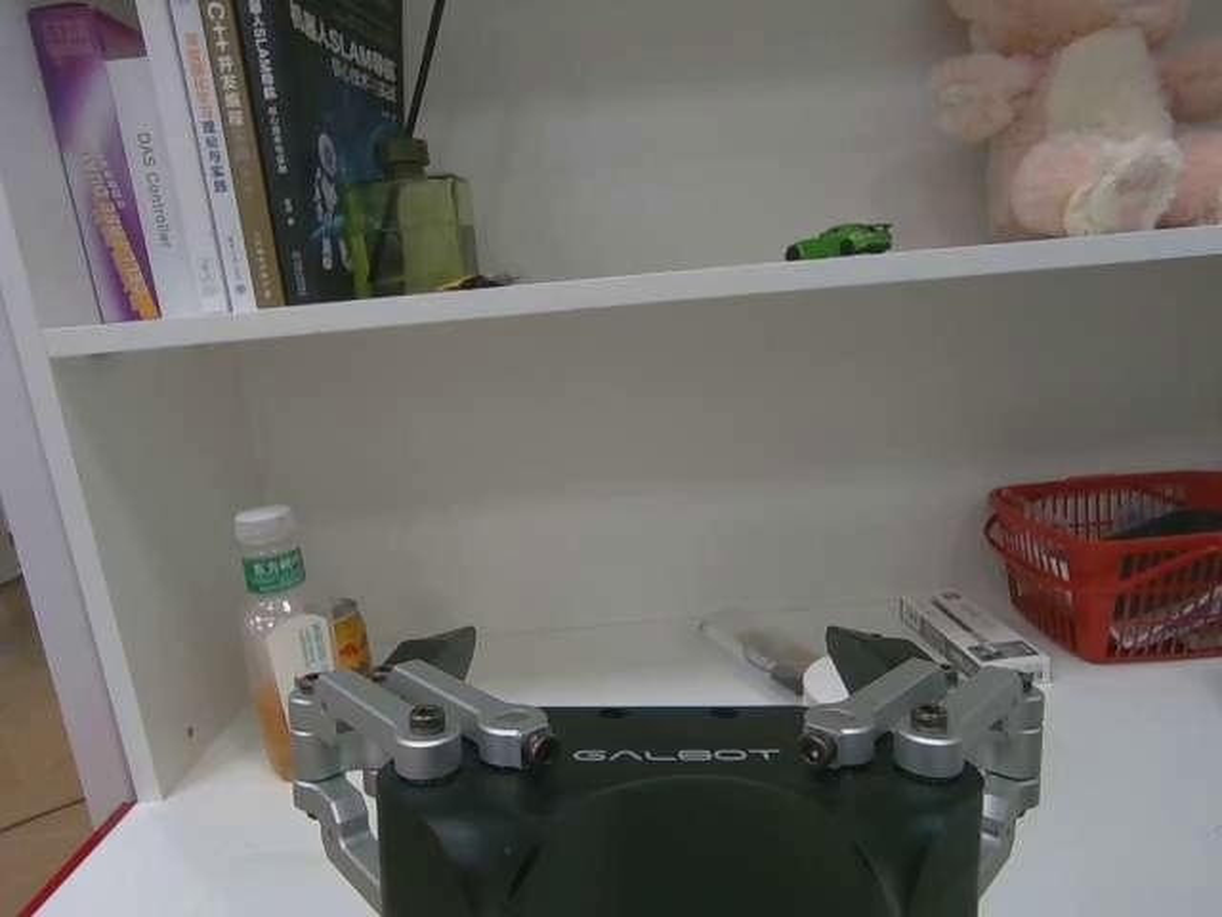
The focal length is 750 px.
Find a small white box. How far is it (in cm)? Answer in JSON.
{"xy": [965, 635], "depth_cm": 64.7}
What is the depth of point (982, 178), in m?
0.682
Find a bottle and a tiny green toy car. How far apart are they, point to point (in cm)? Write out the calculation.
Bottle: pixel (287, 639), depth: about 53.9 cm
Tiny green toy car: pixel (854, 237), depth: about 52.9 cm
Gap in the image plane: about 49.6 cm
Depth gap = 53.9 - 52.9 = 1.0 cm
Total distance = sqrt(gap in the image plane^2 + depth gap^2) = sqrt(49.6^2 + 1.0^2) = 49.6 cm
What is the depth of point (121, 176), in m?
0.508
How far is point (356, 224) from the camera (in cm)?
57.0
